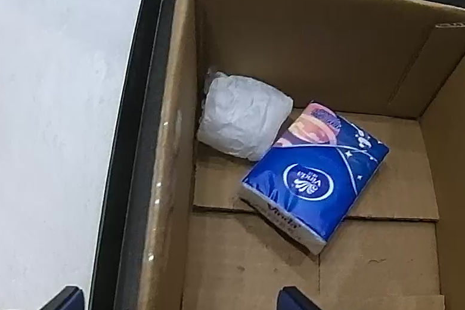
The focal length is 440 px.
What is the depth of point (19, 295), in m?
0.229
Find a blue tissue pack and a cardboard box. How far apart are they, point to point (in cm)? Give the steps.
Blue tissue pack: pixel (310, 177), depth ≈ 20.7 cm
Cardboard box: pixel (446, 233), depth ≈ 20.7 cm
Gap in the image plane ≈ 8.6 cm
Depth gap = 20.7 − 20.7 = 0.0 cm
Total distance = √(gap in the image plane² + depth gap²) = √(8.6² + 0.0²) = 8.6 cm
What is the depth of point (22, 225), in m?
0.246
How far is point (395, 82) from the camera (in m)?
0.222
